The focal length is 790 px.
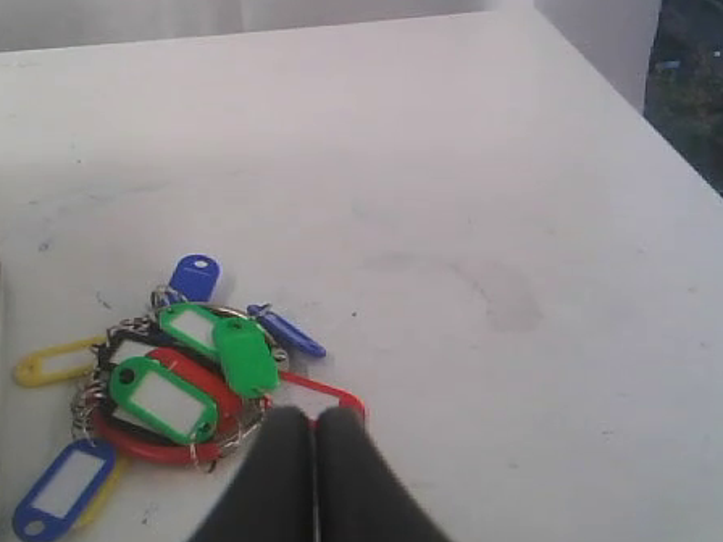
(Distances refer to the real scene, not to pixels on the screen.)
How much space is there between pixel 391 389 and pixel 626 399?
3.84 inches

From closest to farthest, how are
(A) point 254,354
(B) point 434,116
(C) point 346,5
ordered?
1. (A) point 254,354
2. (B) point 434,116
3. (C) point 346,5

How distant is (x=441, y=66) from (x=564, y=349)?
1.072ft

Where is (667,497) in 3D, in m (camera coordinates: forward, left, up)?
(0.306, -0.112, -0.083)

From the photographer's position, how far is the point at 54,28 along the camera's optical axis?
725 millimetres

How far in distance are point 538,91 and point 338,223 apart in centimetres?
22.3

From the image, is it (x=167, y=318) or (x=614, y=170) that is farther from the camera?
(x=614, y=170)

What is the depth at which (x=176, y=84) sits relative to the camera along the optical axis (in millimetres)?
613

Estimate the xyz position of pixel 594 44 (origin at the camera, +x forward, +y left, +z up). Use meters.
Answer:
(0.786, -0.223, 0.218)

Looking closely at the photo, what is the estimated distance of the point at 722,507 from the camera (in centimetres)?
30.3

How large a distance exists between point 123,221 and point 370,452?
15.26 inches

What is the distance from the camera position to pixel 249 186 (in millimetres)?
488

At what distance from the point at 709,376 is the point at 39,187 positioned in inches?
15.23

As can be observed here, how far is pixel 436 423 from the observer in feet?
1.097

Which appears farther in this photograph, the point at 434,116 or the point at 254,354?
the point at 434,116

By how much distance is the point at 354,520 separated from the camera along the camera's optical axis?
86 millimetres

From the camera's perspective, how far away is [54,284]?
0.409m

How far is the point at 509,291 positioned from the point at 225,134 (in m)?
0.241

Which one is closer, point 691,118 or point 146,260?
point 146,260

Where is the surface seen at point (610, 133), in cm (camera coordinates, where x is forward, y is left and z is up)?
(53.8, -16.3, 9.1)

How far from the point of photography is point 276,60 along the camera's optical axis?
64.8 centimetres

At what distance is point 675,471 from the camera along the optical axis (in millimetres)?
316

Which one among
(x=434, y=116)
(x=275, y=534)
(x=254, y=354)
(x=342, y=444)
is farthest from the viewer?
(x=434, y=116)
